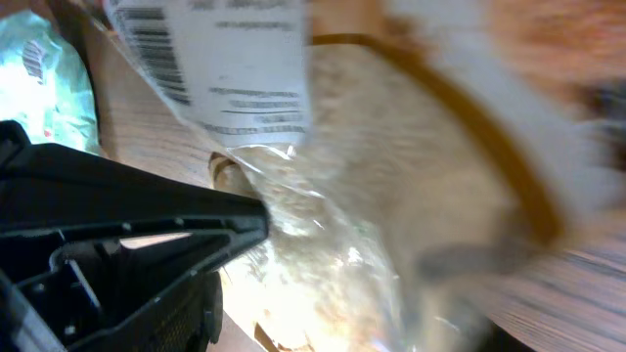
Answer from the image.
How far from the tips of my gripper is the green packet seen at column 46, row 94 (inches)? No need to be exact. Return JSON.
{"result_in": 9}
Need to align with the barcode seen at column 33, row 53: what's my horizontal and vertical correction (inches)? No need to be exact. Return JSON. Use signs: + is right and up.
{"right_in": -7, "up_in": 2}
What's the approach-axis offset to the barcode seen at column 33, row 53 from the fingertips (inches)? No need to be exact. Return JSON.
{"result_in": 5}
